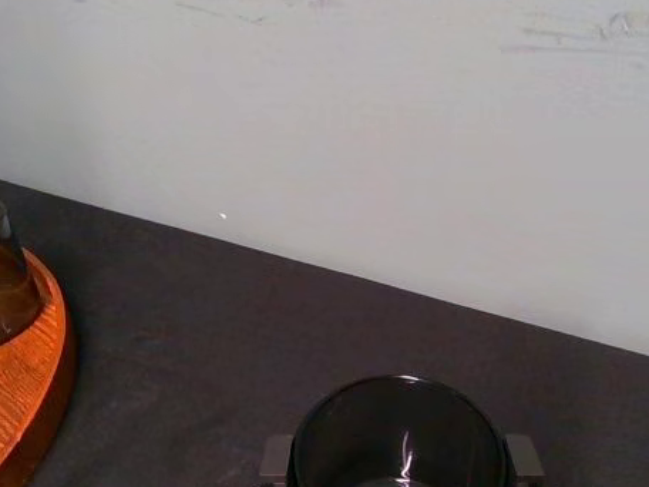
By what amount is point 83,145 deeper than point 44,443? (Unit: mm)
184 millimetres
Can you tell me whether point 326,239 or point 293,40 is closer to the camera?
point 293,40
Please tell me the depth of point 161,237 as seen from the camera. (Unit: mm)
416 millimetres
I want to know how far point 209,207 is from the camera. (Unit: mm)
401 millimetres
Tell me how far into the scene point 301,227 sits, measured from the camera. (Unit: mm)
370 millimetres
